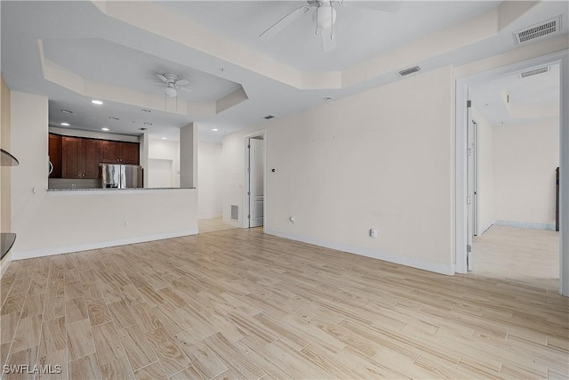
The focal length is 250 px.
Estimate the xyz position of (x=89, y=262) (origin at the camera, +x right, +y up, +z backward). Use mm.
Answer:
(-2872, -1073, -3695)

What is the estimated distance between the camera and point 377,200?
3.93 meters

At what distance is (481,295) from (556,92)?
16.4 ft

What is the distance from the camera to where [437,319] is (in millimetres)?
2150

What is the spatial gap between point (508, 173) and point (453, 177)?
17.0ft

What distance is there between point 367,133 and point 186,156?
439cm

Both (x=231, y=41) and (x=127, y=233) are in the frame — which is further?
(x=127, y=233)

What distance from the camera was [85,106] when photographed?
4699 millimetres

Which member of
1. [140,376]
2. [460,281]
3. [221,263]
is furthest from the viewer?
[221,263]

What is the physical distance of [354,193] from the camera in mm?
4238

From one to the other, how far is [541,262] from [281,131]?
4.89 meters

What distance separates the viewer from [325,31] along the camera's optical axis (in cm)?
239

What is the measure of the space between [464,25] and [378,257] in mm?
3102

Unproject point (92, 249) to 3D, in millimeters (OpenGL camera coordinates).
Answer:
(-3423, -1059, -4465)

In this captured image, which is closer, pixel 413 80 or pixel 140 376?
pixel 140 376

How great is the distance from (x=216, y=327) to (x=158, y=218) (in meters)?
4.02

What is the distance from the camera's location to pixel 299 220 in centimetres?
524

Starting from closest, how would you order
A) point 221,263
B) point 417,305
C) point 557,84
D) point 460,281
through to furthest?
point 417,305, point 460,281, point 221,263, point 557,84

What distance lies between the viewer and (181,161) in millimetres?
6441

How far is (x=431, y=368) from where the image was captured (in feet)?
5.19

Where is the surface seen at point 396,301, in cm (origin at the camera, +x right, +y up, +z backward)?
(111, -110, -248)

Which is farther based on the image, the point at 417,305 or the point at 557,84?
the point at 557,84

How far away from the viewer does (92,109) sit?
16.1ft
